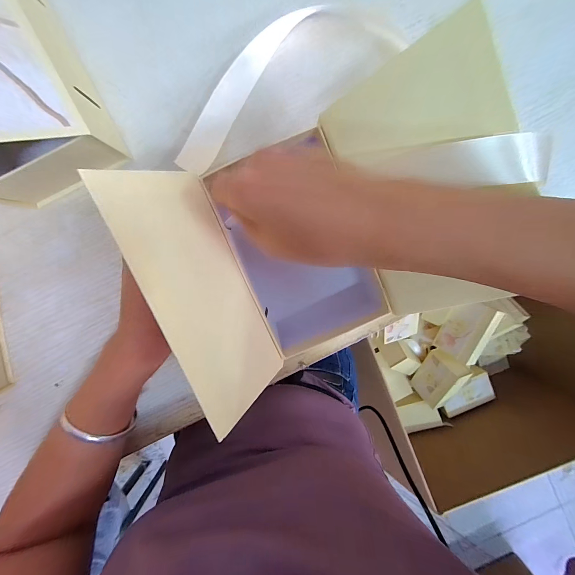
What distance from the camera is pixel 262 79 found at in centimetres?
24.6

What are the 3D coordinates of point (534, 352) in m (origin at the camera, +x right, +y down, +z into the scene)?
(0.867, 0.230, 0.986)

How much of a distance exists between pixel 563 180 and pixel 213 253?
342 millimetres

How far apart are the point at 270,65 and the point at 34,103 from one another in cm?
17.7

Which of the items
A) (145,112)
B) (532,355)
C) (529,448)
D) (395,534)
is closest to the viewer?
(395,534)

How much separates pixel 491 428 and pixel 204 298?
3.147ft

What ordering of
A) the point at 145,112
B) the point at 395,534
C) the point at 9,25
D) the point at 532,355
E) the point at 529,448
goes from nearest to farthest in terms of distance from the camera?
the point at 9,25 → the point at 395,534 → the point at 145,112 → the point at 529,448 → the point at 532,355

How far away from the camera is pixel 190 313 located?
169mm

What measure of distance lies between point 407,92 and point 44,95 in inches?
9.00

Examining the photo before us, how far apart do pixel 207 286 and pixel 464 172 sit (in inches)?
7.05

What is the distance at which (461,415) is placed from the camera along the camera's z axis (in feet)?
2.910

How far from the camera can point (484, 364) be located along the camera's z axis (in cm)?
102.9

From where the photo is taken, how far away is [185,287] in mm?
170

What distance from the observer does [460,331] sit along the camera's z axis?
76.2 cm

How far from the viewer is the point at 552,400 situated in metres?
0.720

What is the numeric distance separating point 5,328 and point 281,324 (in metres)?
0.267

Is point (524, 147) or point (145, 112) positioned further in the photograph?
point (145, 112)

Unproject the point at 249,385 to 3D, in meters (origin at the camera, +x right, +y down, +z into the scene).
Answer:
(-0.026, 0.066, 0.191)

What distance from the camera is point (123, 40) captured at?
23.7cm

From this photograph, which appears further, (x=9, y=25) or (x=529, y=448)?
(x=529, y=448)

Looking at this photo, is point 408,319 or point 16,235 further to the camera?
point 408,319

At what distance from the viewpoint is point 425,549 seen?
207 mm

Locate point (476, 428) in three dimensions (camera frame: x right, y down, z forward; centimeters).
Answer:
(55.5, 41.6, 82.7)
